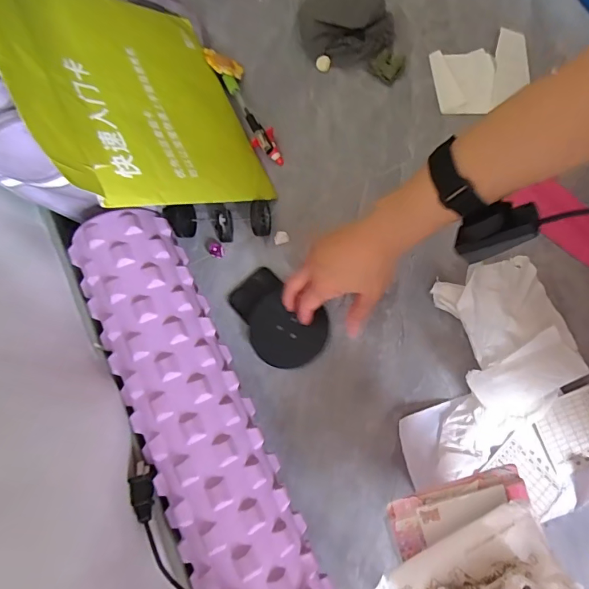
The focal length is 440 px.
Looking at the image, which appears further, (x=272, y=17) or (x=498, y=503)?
(x=272, y=17)

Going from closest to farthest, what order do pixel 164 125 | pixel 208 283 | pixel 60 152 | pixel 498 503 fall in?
pixel 498 503, pixel 60 152, pixel 164 125, pixel 208 283

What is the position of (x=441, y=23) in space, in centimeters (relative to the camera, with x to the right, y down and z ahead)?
(20.8, -38.3, 58.7)

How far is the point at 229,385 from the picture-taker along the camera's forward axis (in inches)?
17.75

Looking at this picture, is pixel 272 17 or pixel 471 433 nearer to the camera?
pixel 471 433

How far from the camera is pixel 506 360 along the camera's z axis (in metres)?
0.447

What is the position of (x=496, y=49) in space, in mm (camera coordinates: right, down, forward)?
(279, -337, 563)

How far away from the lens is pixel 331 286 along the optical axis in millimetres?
413

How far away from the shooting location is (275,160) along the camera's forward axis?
1.875ft

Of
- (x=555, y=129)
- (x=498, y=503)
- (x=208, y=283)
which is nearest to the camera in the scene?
(x=555, y=129)

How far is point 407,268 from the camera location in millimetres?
512

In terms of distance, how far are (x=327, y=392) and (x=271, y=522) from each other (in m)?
0.143

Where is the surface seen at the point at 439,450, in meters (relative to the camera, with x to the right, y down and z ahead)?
(0.158, 0.169, 0.454)

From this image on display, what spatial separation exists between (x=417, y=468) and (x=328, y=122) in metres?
0.446

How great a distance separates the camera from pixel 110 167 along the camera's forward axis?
0.429 metres

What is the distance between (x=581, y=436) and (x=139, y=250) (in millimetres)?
513

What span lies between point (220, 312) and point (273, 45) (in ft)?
1.249

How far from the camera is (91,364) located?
0.473 metres

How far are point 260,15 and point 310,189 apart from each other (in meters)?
0.276

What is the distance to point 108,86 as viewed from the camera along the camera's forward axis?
1.560ft

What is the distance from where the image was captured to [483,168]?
31.0 cm

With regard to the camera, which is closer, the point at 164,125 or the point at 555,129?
the point at 555,129

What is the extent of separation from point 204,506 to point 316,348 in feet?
0.634
